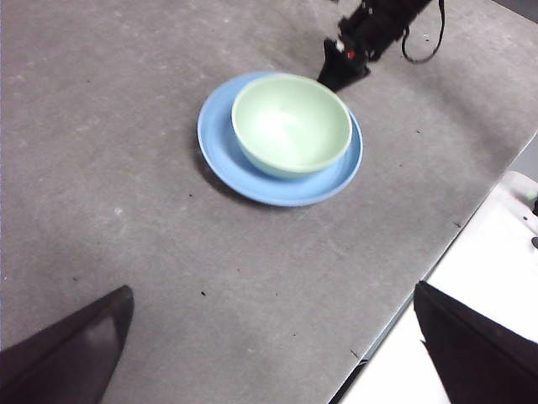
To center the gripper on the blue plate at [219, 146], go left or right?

Left for the blue plate at [219, 146].

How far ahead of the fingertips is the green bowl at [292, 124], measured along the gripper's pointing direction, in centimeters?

Around 40.8 cm to go.

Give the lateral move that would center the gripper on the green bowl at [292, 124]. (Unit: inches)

Around 0.8 in right.

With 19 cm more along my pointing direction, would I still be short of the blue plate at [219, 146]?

yes

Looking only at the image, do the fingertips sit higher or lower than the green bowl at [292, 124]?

In the image, the fingertips appear lower than the green bowl at [292, 124].

